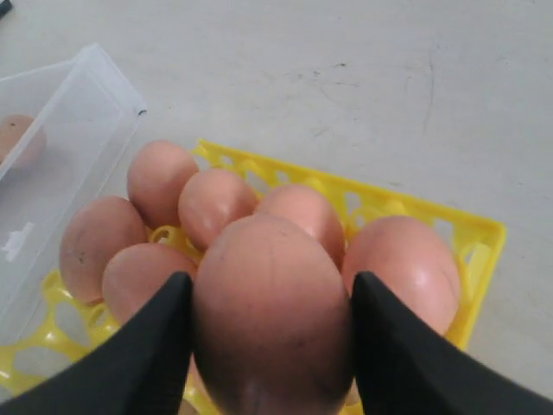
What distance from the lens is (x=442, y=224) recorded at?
0.713 ft

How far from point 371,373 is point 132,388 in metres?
0.06

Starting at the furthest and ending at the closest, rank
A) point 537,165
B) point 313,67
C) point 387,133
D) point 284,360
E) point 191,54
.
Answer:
1. point 191,54
2. point 313,67
3. point 387,133
4. point 537,165
5. point 284,360

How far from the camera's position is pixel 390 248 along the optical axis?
150 mm

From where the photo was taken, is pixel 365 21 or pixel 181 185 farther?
pixel 365 21

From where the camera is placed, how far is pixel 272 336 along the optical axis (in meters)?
0.10

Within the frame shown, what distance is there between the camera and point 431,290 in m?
0.14

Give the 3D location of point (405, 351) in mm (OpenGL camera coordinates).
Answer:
(24, -30, -80)

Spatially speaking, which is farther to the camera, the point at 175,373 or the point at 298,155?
the point at 298,155

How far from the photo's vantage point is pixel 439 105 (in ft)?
0.94

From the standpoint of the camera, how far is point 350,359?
0.10 m

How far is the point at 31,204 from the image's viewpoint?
321 mm

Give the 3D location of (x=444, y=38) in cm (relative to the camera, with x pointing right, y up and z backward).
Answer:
(12.9, 11.4, -32.6)

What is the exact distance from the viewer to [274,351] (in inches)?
3.71

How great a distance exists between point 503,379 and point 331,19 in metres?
0.38

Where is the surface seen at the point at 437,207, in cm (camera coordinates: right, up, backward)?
(7.7, -0.8, -20.3)

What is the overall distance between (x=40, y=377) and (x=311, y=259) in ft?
0.73

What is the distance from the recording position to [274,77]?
373 mm

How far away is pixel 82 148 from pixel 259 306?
313mm

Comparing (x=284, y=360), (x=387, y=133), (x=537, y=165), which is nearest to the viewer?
(x=284, y=360)

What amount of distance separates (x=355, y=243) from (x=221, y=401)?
3.23 inches

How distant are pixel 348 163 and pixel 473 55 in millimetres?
122

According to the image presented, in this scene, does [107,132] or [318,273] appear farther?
[107,132]
